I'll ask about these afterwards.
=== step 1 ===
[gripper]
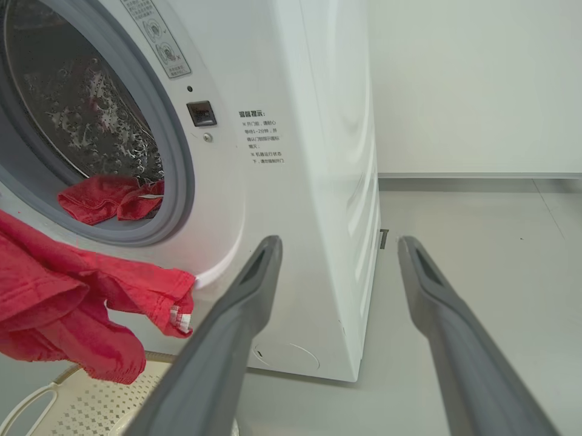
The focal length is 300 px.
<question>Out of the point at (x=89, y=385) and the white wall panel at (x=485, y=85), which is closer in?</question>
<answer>The point at (x=89, y=385)</answer>
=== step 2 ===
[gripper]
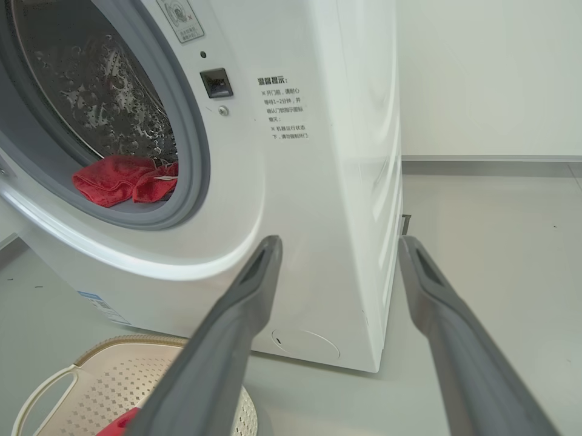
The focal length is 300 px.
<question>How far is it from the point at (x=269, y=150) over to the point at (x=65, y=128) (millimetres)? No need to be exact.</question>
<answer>412 millimeters</answer>
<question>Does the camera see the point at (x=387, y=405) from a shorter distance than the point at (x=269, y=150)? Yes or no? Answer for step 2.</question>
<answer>No</answer>
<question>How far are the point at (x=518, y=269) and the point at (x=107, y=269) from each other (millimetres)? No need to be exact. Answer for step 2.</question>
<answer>791 millimeters</answer>
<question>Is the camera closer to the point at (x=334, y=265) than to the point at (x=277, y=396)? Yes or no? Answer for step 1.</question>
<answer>Yes</answer>
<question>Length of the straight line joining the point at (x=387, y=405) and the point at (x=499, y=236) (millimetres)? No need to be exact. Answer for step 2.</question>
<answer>489 millimeters</answer>
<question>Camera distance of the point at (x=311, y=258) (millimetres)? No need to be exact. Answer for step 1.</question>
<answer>331 millimeters</answer>
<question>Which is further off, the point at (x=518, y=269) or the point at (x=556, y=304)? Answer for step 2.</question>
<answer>The point at (x=518, y=269)</answer>
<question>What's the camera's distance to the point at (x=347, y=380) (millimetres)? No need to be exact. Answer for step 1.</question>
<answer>490 millimeters</answer>
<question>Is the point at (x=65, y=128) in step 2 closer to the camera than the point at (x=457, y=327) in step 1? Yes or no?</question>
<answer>No</answer>
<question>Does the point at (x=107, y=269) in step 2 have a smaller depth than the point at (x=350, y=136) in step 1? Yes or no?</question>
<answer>No</answer>
